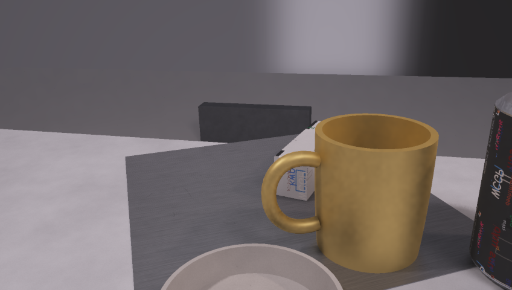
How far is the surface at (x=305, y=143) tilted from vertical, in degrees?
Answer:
90
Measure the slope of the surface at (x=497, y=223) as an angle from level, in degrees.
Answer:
90
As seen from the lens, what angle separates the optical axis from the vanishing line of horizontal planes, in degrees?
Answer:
21
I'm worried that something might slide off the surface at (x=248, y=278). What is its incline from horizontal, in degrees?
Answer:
0
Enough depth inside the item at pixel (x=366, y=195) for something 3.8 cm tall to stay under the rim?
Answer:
Yes
